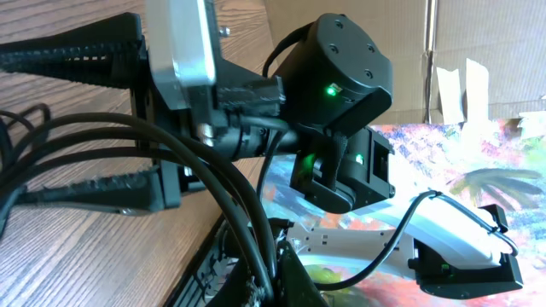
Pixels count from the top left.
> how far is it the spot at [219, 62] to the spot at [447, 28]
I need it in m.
0.805 meters
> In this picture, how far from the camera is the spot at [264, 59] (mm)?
794 millimeters
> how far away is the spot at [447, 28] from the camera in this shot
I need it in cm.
70.5 centimeters
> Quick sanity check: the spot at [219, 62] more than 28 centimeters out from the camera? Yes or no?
no
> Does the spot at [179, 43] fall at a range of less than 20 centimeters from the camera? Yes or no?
yes
